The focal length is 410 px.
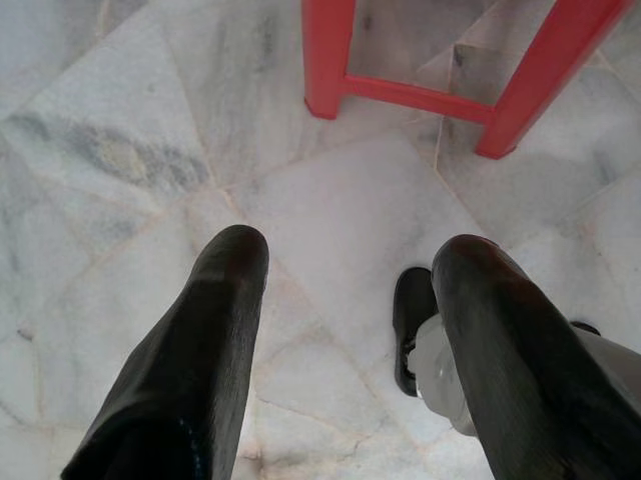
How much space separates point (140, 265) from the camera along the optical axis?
2.265 ft

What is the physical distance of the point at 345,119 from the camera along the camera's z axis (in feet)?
2.188

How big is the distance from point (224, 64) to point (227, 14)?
90 millimetres

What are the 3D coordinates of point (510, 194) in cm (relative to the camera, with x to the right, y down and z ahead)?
(30.4, -7.1, 64.2)

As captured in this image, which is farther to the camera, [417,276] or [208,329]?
[417,276]

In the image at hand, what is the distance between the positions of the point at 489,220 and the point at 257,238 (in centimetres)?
61.3

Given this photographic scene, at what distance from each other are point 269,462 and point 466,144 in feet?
1.983

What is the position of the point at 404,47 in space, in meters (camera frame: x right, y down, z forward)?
(0.139, -0.317, 0.665)

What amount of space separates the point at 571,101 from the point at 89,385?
3.038 ft

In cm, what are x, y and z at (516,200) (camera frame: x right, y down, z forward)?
(31.3, -6.2, 64.1)

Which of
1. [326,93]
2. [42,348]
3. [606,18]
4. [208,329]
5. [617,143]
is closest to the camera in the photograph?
[208,329]

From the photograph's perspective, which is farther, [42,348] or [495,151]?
[42,348]

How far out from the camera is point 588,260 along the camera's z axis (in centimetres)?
63.1

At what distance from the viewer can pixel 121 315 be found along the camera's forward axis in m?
0.690

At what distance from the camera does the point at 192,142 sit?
2.269 ft

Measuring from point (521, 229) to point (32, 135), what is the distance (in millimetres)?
858

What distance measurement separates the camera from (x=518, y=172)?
2.108ft

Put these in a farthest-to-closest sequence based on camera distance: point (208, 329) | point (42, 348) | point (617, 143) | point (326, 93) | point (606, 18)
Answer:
point (42, 348) > point (617, 143) > point (326, 93) > point (606, 18) > point (208, 329)

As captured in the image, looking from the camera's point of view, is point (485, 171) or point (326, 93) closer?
point (326, 93)

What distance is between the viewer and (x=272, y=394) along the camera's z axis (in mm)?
658

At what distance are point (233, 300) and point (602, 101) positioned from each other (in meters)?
0.766

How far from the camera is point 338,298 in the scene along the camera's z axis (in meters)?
0.655

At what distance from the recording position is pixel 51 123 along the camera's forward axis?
72.3 cm
